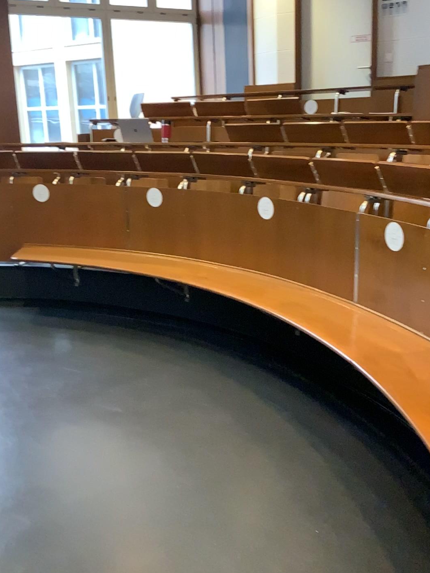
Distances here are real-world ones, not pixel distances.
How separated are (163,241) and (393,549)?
2972 mm

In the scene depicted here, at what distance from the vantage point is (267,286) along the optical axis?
12.6ft

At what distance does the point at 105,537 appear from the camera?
8.12 ft

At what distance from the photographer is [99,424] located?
335 centimetres

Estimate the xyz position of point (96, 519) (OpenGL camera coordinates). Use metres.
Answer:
(-0.45, -0.89, -2.59)

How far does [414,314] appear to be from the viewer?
3.03 m

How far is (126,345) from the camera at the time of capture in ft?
14.5

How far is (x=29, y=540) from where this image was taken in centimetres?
248

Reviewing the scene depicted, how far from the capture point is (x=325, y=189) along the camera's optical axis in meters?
3.70

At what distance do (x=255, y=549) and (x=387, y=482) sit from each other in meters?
0.68

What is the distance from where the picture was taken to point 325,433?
3149 millimetres

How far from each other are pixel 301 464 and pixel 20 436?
4.51 ft

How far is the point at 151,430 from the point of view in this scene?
326 cm

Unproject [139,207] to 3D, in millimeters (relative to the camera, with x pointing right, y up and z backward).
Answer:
(-573, 598, -4922)

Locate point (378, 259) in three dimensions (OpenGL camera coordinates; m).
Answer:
(0.84, 0.14, -3.33)

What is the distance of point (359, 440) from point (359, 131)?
2.47 m

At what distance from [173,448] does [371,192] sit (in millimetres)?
1627
